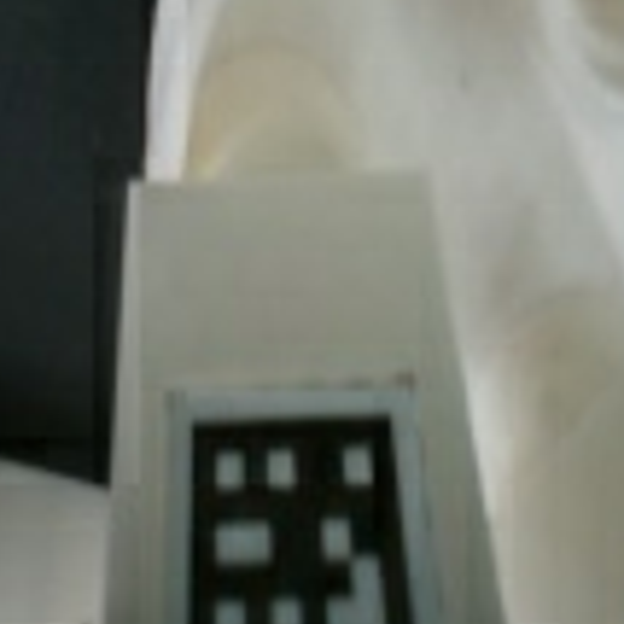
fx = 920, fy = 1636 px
Input: The surface at <562, 411>: more than 3.7 inches from the lens or not?
Output: Yes
Input: distance from camera to the surface at <498, 224>?
Output: Around 5.7 inches
Input: Report the depth value at the surface at <399, 96>.
Output: Around 5.4 inches
